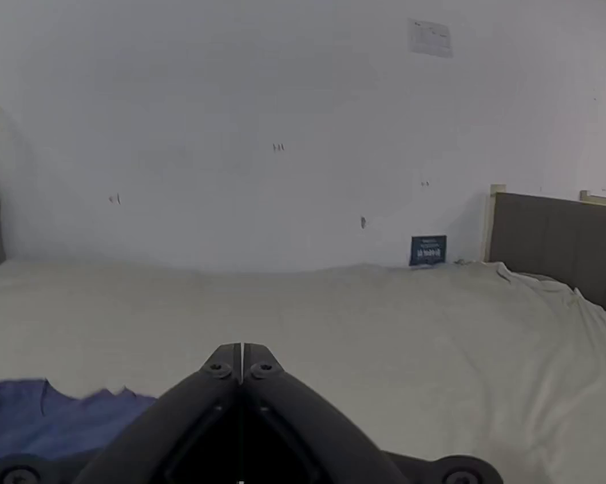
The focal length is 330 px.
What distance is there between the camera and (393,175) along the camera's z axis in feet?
4.106

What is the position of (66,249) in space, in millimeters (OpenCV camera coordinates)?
(-973, 55, 1106)

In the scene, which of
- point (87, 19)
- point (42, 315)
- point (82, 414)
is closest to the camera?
point (82, 414)

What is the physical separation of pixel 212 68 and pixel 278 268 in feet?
2.665

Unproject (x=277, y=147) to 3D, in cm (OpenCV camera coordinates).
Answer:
(-8.8, -35.0, 116.0)

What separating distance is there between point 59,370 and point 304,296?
66.8 cm

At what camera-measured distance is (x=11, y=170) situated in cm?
99.2

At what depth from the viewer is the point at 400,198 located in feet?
4.183

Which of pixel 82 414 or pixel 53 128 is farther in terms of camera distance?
pixel 53 128

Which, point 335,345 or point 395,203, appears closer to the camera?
point 335,345

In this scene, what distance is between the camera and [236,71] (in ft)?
3.533

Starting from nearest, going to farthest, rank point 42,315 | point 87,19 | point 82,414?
point 82,414, point 42,315, point 87,19

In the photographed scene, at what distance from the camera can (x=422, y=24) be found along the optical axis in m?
1.141

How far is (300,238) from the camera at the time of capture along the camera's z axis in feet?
4.070

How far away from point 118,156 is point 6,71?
770 mm

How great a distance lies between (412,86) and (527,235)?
733 mm

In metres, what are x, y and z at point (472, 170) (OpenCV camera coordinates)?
(0.756, -0.292, 1.301)

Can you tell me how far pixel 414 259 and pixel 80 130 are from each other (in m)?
1.471

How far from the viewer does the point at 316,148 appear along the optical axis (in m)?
1.184

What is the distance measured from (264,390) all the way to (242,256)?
3.790 feet

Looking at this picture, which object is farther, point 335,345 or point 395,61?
point 395,61

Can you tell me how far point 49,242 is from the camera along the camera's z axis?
3.567 ft

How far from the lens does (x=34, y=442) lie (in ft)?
0.876
